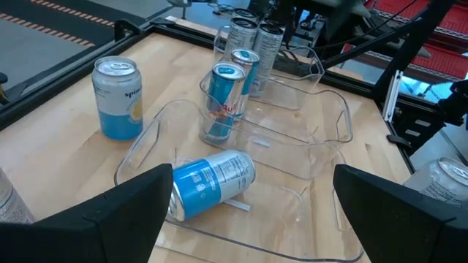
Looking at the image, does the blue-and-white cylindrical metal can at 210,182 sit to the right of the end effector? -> no
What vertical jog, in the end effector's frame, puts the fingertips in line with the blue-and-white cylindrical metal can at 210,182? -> down 10.1 centimeters
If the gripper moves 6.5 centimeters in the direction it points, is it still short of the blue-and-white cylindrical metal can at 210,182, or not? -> yes
